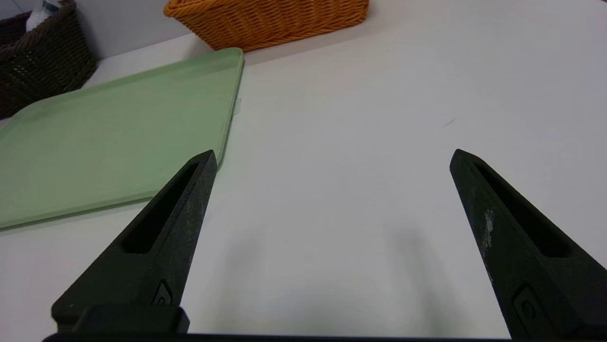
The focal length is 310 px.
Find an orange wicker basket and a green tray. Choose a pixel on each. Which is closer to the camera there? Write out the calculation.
Orange wicker basket: at (249, 25), depth ≈ 40.2 cm
Green tray: at (97, 144), depth ≈ 36.1 cm
Compare the depths: 36.1 < 40.2
Closer: green tray
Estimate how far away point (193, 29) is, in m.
0.405
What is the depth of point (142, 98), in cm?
41.6
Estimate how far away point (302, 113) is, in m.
0.303
